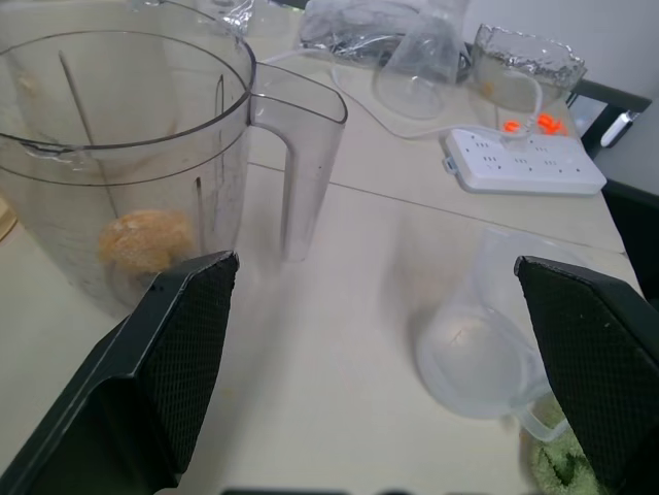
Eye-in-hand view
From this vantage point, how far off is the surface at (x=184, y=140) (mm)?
153 millimeters
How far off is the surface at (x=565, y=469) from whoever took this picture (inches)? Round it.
10 inches
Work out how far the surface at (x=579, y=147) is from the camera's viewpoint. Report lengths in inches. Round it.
21 inches
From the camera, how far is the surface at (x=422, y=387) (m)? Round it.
0.30 meters
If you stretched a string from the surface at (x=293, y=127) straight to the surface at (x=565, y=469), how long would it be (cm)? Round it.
27 centimeters
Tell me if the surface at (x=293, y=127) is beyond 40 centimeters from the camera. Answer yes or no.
no
